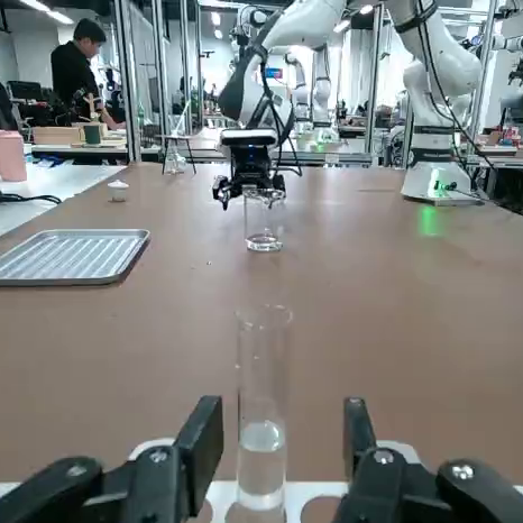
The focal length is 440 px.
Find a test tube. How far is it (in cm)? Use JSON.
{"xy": [264, 326], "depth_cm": 13.7}
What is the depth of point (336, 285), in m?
0.640
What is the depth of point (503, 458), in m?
0.330
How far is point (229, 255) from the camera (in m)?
0.748
